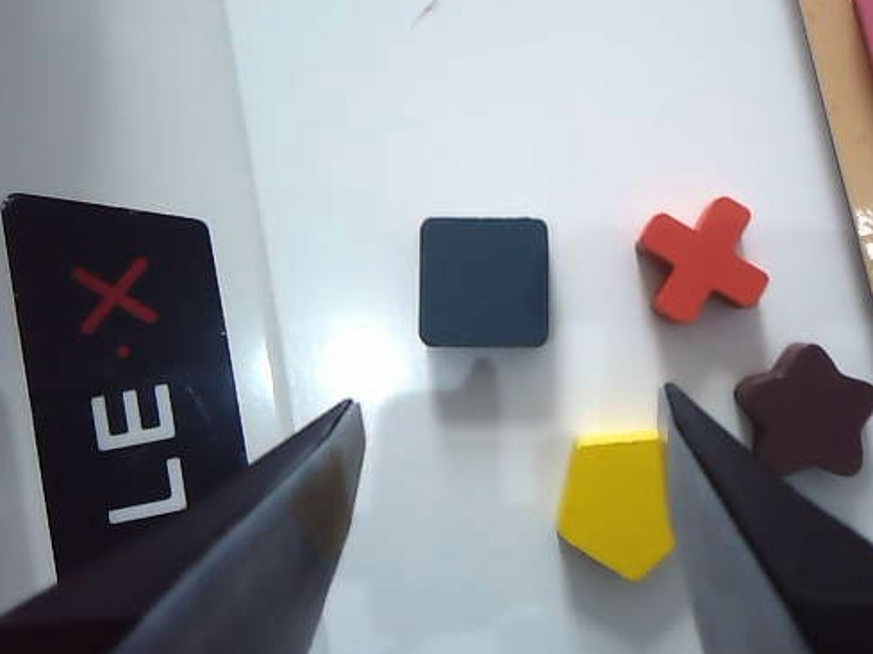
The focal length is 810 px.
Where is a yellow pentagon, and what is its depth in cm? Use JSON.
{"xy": [618, 508], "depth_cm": 20.7}
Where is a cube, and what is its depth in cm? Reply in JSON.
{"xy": [484, 283], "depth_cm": 21.0}
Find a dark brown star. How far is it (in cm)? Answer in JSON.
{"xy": [809, 410], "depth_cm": 21.4}
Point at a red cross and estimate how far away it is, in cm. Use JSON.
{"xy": [702, 261], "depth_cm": 21.5}
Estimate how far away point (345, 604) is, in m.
0.22
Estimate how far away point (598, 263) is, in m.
0.23
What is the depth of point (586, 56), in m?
0.23
